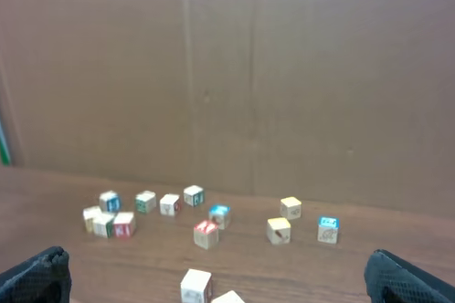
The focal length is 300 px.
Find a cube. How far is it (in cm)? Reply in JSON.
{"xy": [195, 283], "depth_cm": 36.2}
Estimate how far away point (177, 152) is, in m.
0.717
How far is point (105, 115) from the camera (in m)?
0.772
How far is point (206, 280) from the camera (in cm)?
36.5
